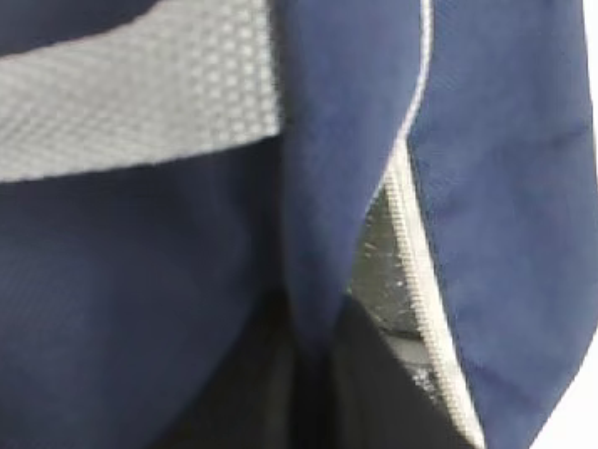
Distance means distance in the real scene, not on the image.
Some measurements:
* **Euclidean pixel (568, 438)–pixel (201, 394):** 45.8 cm
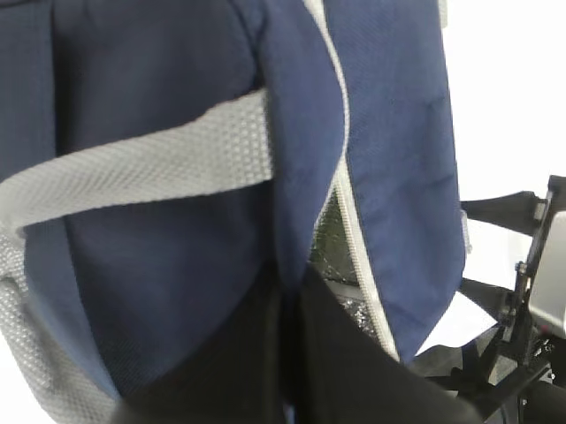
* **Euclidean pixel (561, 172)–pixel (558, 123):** 6.4 cm
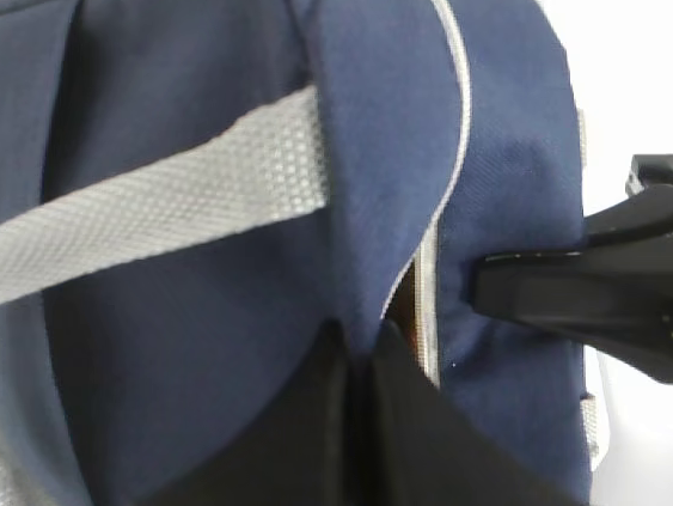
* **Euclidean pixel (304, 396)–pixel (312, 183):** 3.5 cm
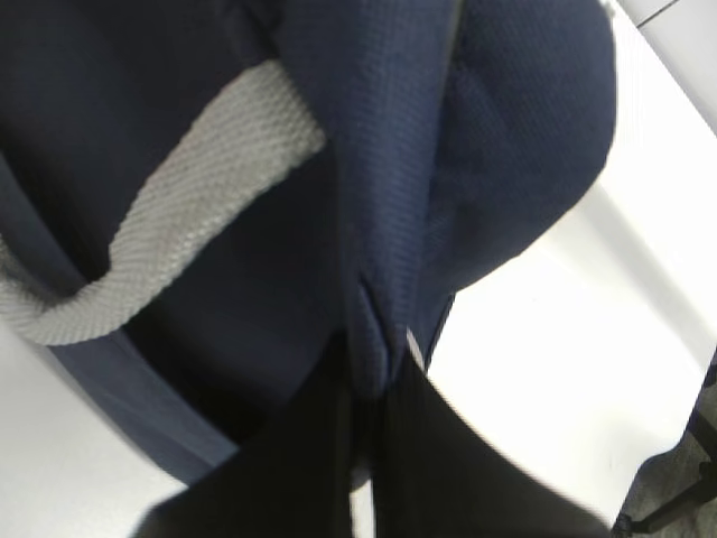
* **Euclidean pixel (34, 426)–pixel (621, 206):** 43.8 cm
